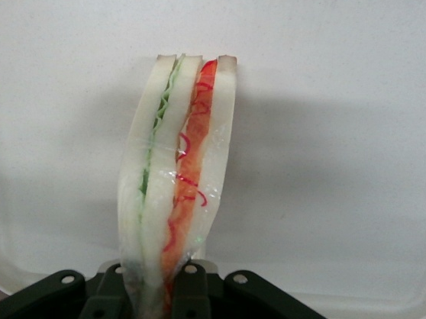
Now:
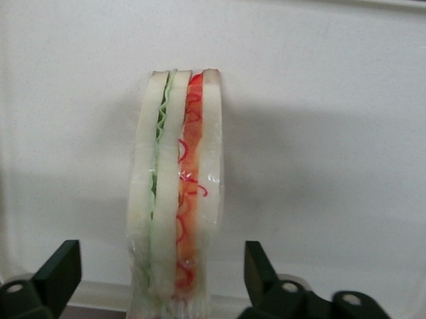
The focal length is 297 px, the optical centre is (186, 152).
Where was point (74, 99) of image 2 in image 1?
[62, 81]
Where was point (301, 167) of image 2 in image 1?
[308, 150]
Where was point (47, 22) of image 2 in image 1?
out of view
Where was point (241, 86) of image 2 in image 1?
[244, 63]
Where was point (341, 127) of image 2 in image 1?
[350, 105]
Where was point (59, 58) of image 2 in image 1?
[45, 35]
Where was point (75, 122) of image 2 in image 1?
[64, 106]
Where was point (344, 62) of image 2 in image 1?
[354, 34]
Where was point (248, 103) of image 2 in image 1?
[251, 81]
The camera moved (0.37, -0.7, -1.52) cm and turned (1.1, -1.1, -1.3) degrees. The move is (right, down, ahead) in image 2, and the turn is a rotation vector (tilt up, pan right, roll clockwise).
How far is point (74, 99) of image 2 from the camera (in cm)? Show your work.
In image 1: (62, 81)
Lens distortion: small
With the camera's turn undone = (62, 81) rotated by (-1.1, 1.1, 1.3) degrees = (71, 85)
Shift in y = 85 - 99 = -14 px
Pixels from centre = 85 - 152 = -67 px
Depth = (focal length * move down - pixels from centre * move ahead) / shift = (297 * (-0.7) - (-67) * (-1.52)) / (-14) = (-207.9 - 101.84) / (-14) = -309.74 / (-14) = 22.1 cm
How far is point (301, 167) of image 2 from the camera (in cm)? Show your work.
In image 1: (308, 150)
Lens distortion: small
With the camera's turn undone = (308, 150) rotated by (-1.1, 1.1, 1.3) degrees = (315, 159)
Shift in x = 315 - 301 = 14 px
Pixels from centre = 315 - 186 = 129 px
Depth = (focal length * move right - pixels from centre * move ahead) / shift = (297 * 0.37 - 129 * (-1.52)) / 14 = (109.89 - (-196.08)) / 14 = 305.97 / 14 = 21.9 cm
